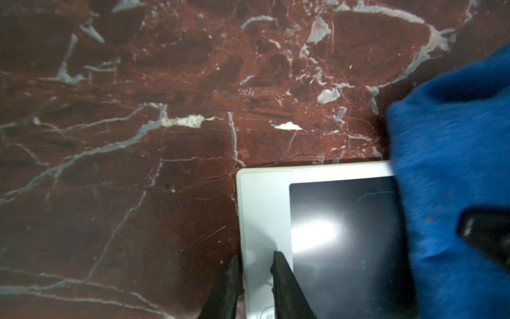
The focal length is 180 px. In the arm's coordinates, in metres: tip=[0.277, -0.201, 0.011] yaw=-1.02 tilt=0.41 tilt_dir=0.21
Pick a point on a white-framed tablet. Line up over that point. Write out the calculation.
White-framed tablet: at (275, 191)
Where the gripper would land: (254, 258)
Gap right in the image ≈ 0.012 m
Gap up in the image ≈ 0.034 m
Image right, in the arm's axes = (cos(yaw), sin(yaw)) = (cos(-1.02), sin(-1.02)) = (0.523, -0.852)
Image up, in the arm's axes = (-sin(yaw), cos(yaw)) = (0.852, 0.523)
Move = gap right × image right + gap up × image up = 0.012 × (0.523, -0.852) + 0.034 × (0.852, 0.523) = (0.035, 0.008) m
Target = tip + move = (0.277, -0.201) + (0.035, 0.008) = (0.312, -0.193) m
Distance to move = √(0.035² + 0.008²) = 0.036 m
Lined up before moving (within 0.02 m)? 0.036 ≥ 0.02, so no
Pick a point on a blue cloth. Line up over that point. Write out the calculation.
Blue cloth: at (449, 125)
Where the gripper would land: (254, 258)
Gap right in the image ≈ 0.085 m
Gap up in the image ≈ 0.065 m
Image right, in the arm's axes = (cos(yaw), sin(yaw)) = (cos(-1.02), sin(-1.02)) = (0.523, -0.852)
Image up, in the arm's axes = (-sin(yaw), cos(yaw)) = (0.852, 0.523)
Move = gap right × image right + gap up × image up = 0.085 × (0.523, -0.852) + 0.065 × (0.852, 0.523) = (0.100, -0.038) m
Target = tip + move = (0.277, -0.201) + (0.100, -0.038) = (0.377, -0.239) m
Distance to move = √(0.100² + (-0.038)²) = 0.107 m
Lined up before moving (within 0.02 m)? 0.107 ≥ 0.02, so no
